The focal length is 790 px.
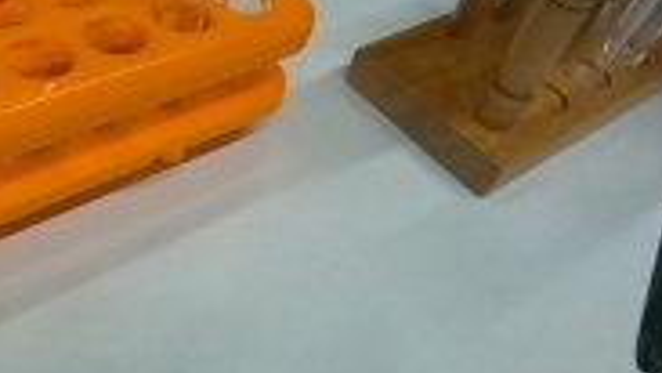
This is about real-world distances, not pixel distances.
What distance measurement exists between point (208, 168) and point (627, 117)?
17.7 centimetres

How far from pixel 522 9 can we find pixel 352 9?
0.07m

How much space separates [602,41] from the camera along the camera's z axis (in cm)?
30.5

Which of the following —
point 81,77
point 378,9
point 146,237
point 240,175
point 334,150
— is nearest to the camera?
point 81,77

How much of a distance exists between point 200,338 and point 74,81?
0.07 m

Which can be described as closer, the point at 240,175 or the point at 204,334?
the point at 204,334

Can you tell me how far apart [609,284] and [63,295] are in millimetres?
168

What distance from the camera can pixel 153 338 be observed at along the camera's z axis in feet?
0.65

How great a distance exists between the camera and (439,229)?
0.26 metres

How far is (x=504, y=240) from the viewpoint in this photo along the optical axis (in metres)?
0.26

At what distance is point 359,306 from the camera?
0.747 ft

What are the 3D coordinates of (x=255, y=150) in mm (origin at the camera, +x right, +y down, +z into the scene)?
(-26, -12, 259)

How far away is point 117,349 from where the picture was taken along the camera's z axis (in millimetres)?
194

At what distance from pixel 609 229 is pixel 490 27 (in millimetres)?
91

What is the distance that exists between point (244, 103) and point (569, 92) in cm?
13.0

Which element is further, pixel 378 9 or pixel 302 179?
pixel 378 9

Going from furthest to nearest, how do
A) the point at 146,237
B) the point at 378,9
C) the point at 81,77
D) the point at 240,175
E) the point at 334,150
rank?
the point at 378,9 > the point at 334,150 > the point at 240,175 > the point at 146,237 > the point at 81,77

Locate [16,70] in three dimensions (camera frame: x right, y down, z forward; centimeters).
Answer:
(-7.9, -2.9, 18.7)

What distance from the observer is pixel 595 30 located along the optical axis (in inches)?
12.01

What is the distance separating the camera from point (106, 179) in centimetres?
21.2

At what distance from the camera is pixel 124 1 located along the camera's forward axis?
0.21 meters

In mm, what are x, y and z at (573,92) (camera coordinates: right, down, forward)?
(85, -34, 306)

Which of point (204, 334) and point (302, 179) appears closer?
point (204, 334)
